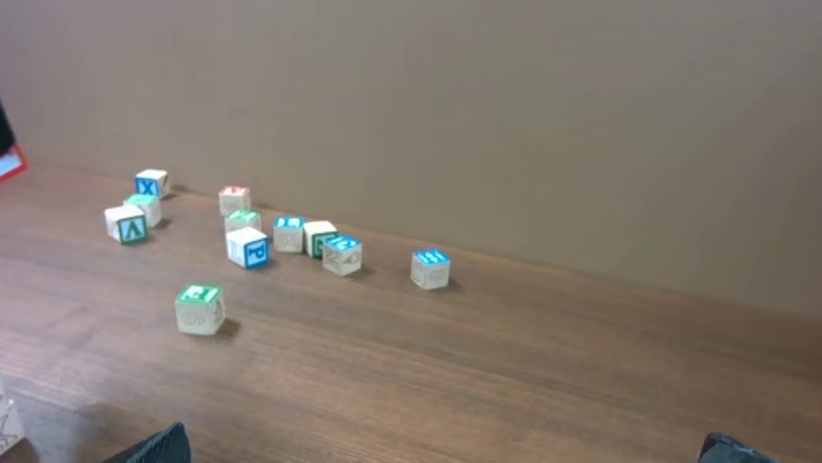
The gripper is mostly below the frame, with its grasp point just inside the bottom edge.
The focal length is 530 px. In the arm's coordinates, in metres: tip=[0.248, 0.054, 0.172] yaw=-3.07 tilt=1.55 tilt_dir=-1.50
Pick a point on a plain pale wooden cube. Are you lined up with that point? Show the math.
Plain pale wooden cube: pixel (201, 298)
Where the gripper would land if it went straight down: below the picture
Gap right in the picture ≈ -0.184 m
Gap up in the picture ≈ 0.302 m
Picture right, in the arm's axes = (cos(yaw), sin(yaw)) = (cos(-3.07), sin(-3.07)) = (-0.997, -0.072)
Picture up, in the arm's axes = (-sin(yaw), cos(yaw)) = (0.072, -0.997)
Move = gap right × picture right + gap up × picture up = -0.184 × (-0.997, -0.072) + 0.302 × (0.072, -0.997) = (0.205, -0.288) m
Goal = tip + move = (0.248, 0.054) + (0.205, -0.288) = (0.453, -0.234) m
Distance to move = √(0.205² + (-0.288)²) = 0.354 m
Lined up (within 0.02 m)? 0.354 ≥ 0.02, so no
